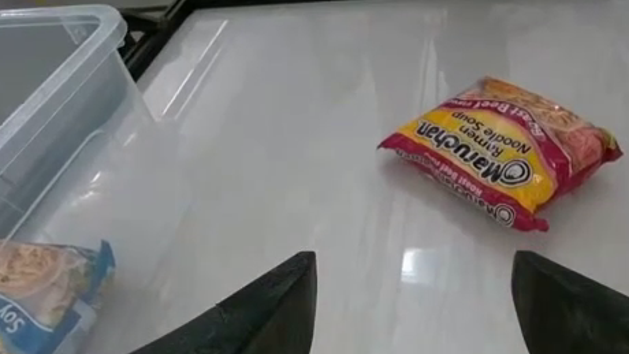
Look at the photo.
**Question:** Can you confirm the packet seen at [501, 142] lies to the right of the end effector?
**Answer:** Yes.

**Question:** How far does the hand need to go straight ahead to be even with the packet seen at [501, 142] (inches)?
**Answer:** The packet seen at [501, 142] is 7.9 inches ahead.

